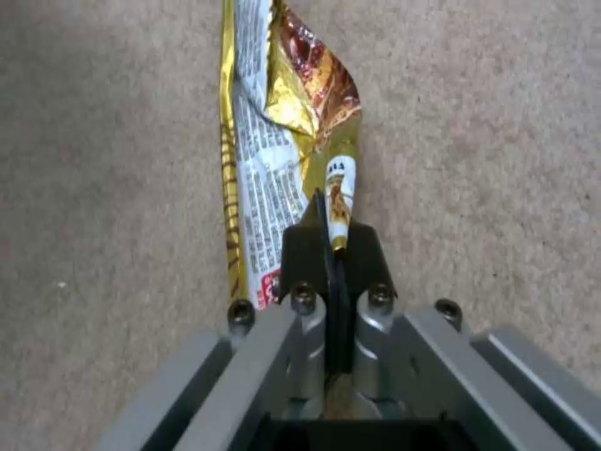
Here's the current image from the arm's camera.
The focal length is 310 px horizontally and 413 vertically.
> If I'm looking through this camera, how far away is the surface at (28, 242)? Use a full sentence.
From where the picture was taken, the surface at (28, 242) is about 129 millimeters away.
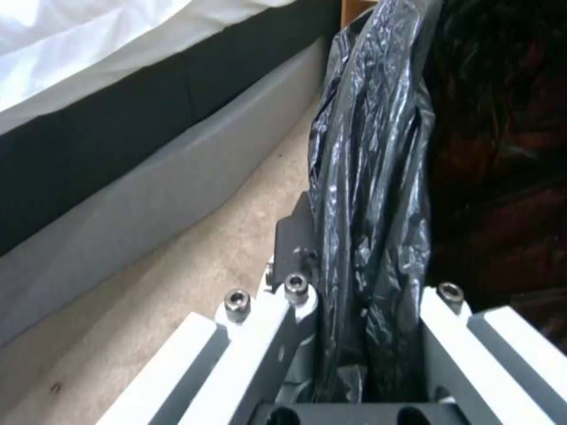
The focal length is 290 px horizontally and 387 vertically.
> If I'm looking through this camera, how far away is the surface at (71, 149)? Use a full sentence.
From where the picture was taken, the surface at (71, 149) is about 458 millimeters away.
